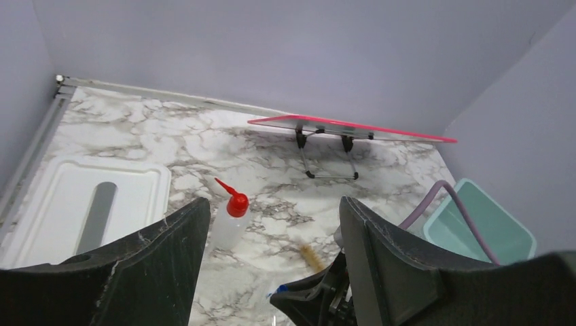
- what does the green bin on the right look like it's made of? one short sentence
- It looks like it's made of plastic.
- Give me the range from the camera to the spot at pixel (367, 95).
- The depth is 88.4 cm.
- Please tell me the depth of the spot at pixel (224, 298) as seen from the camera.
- About 51.0 cm.
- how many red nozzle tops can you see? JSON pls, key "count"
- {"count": 1}
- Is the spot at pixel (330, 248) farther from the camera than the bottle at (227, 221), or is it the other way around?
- The spot at pixel (330, 248) is further away.
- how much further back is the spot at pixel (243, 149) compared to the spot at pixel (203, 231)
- Estimated 60.1 cm.
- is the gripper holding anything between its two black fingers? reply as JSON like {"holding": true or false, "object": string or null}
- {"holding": false, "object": null}
